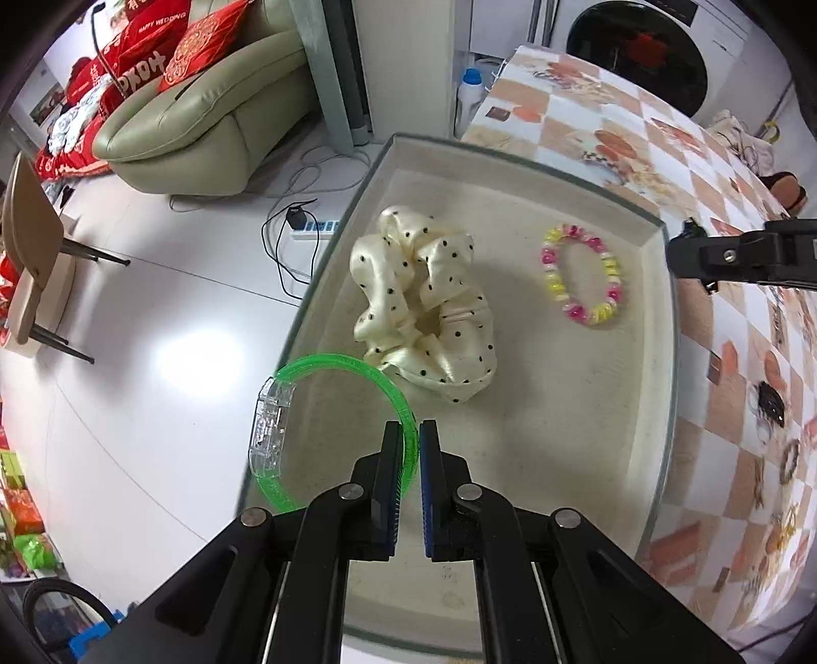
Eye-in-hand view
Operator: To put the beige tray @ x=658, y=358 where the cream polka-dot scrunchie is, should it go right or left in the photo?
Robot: Left.
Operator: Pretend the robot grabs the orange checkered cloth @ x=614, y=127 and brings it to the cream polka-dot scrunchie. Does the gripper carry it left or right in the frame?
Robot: Left.
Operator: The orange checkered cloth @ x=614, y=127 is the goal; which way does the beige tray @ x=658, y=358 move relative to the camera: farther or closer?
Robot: Farther.
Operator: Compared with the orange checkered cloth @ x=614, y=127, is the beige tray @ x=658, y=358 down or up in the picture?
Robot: Down.
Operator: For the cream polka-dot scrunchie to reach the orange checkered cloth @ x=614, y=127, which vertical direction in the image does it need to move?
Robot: Up.
